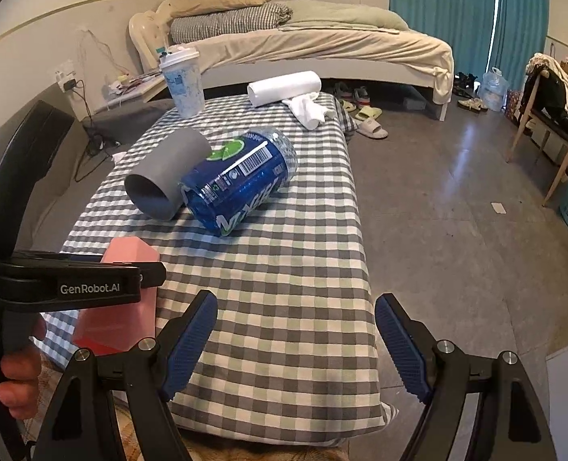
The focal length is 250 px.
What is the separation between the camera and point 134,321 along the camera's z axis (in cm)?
14.6

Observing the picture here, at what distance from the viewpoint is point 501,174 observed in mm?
1022

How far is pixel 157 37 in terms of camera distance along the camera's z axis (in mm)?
1204

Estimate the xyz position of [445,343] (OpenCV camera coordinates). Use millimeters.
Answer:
(56, 41, 68)

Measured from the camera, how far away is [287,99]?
1.461 ft

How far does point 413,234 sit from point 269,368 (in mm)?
837

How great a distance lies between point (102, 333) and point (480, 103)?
2857 millimetres

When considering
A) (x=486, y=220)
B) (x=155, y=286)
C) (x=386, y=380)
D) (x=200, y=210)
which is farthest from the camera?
(x=486, y=220)

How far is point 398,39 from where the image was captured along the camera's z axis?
106.5cm

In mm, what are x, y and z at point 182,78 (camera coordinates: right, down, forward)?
(-204, -297, 392)

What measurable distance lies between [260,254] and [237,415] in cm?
13.8

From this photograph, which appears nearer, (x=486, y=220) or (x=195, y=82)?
(x=195, y=82)

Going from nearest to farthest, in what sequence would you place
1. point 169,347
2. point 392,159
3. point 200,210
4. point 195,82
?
point 169,347 < point 200,210 < point 195,82 < point 392,159

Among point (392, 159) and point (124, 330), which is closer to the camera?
point (124, 330)

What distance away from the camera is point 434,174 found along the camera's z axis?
3.404 ft

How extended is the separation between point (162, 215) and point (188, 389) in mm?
193

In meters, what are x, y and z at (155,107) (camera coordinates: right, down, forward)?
(-0.522, -0.489, 0.810)

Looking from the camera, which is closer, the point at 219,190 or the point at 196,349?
the point at 196,349

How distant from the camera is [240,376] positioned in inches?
6.05

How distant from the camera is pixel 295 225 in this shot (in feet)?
0.79

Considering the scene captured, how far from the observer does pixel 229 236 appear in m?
0.24

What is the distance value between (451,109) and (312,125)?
2.02m

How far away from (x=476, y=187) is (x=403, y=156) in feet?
1.40
